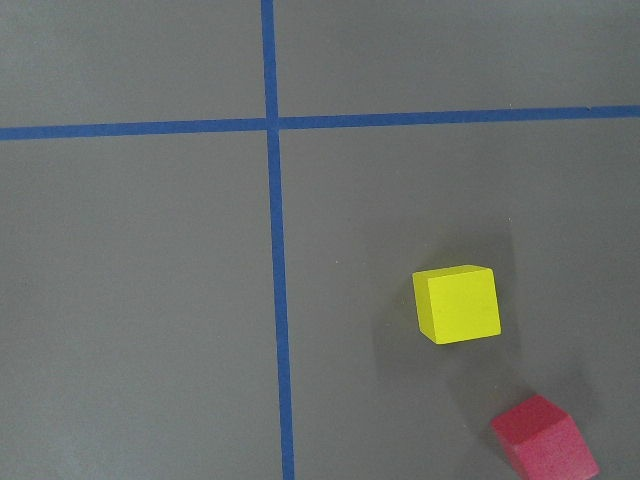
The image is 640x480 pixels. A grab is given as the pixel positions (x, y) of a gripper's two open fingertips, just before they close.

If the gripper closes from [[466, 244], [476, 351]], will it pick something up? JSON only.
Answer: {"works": true}

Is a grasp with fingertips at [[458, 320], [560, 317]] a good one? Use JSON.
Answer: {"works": false, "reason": "finger_hits_object"}

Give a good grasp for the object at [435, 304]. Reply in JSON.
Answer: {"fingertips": [[398, 304], [504, 295]]}

